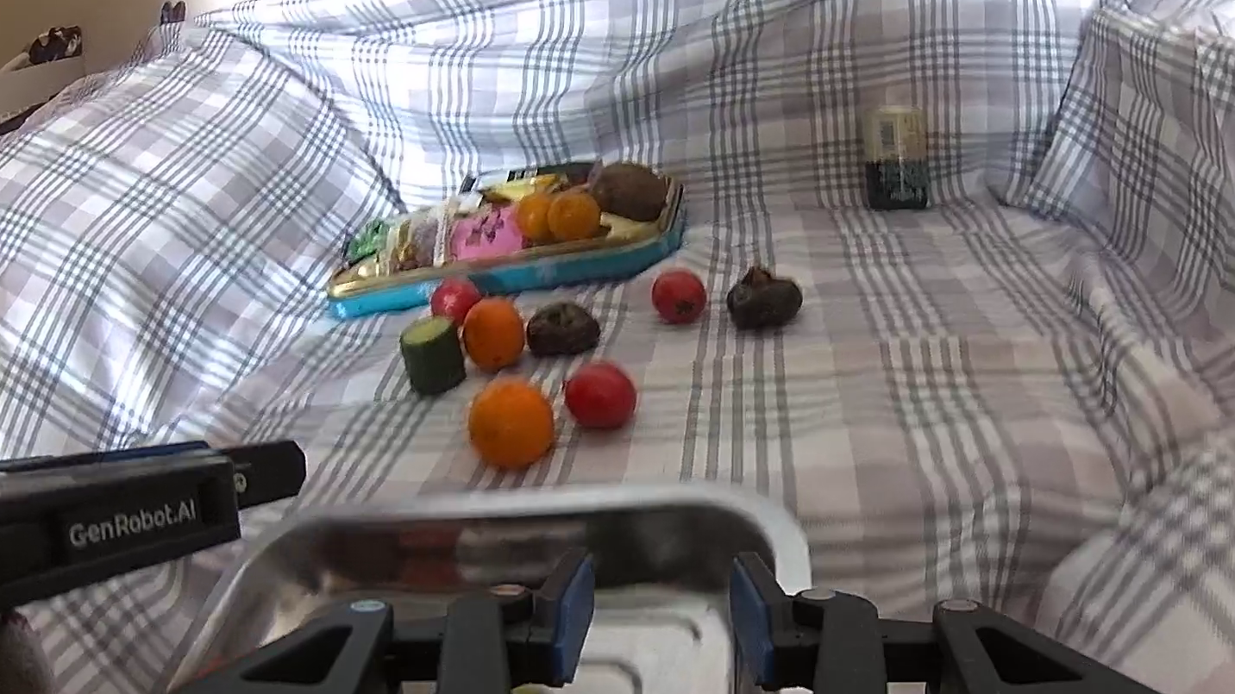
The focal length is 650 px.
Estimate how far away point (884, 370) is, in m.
0.31
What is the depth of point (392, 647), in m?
0.08
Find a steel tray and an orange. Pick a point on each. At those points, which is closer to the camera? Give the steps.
Steel tray: at (661, 672), depth ≈ 20.7 cm
Orange: at (508, 419), depth ≈ 28.0 cm
Comparison: 20.7 < 28.0
Closer: steel tray
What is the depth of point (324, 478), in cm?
30.0
